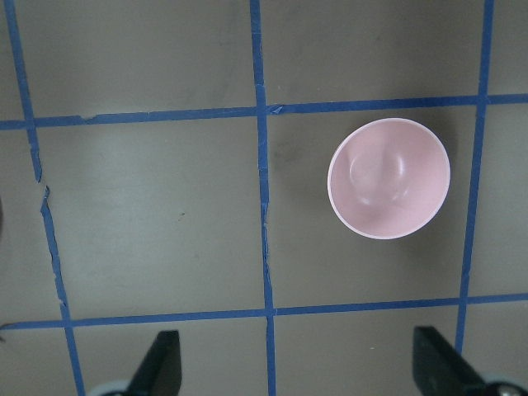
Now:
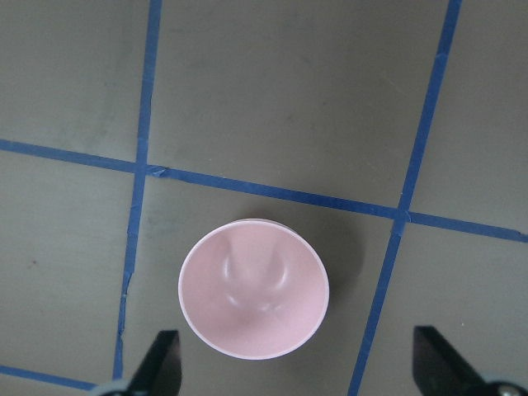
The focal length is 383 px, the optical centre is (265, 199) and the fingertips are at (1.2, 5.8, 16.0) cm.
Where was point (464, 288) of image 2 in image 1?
out of view
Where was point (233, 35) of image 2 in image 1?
out of view
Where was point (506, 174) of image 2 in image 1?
out of view
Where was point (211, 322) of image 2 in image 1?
[352, 219]
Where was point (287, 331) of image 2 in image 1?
[415, 213]
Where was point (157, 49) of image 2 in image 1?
[260, 5]
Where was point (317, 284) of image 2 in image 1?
[436, 162]
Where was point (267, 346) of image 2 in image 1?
[402, 227]
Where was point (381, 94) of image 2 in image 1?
[448, 1]
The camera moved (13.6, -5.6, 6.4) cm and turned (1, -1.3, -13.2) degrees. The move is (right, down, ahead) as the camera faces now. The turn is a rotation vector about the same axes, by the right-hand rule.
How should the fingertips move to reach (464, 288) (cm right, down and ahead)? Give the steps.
In image 1: out of view, so can't triangulate
Estimated depth ≈ 34.8 cm
Right of the camera = (x - centre x) · depth / focal length = (464 - 265) · 34.8 / 383 = 18.1 cm
Down from the camera = (y - centre y) · depth / focal length = (288 - 199) · 34.8 / 383 = 8.1 cm
From the fingertips = (right, down, depth) - fingertips = (18.1, 8.1, 34.8) - (1.2, 5.8, 16.0) = (16.9, 2.3, 18.8) cm
Would closing now pinch that exact spot? no
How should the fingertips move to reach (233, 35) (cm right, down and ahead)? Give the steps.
In image 1: out of view, so can't triangulate
Estimated depth ≈ 31.1 cm
Right of the camera = (x - centre x) · depth / focal length = (233 - 265) · 31.1 / 383 = -2.6 cm
Down from the camera = (y - centre y) · depth / focal length = (35 - 199) · 31.1 / 383 = -13.3 cm
From the fingertips = (right, down, depth) - fingertips = (-2.6, -13.3, 31.1) - (1.2, 5.8, 16.0) = (-3.8, -19.1, 15.1) cm
Would closing now pinch that exact spot? no
